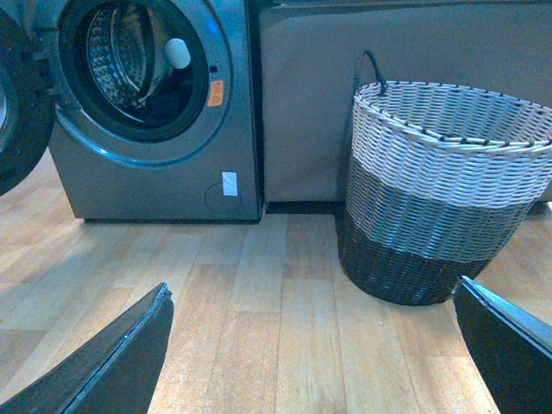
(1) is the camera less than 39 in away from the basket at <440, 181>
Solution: Yes.
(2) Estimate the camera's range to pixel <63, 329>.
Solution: 30.0 in.
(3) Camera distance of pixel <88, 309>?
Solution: 32.1 in.
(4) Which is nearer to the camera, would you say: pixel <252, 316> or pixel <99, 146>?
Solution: Pixel <252, 316>.
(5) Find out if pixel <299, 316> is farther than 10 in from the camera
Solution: Yes.
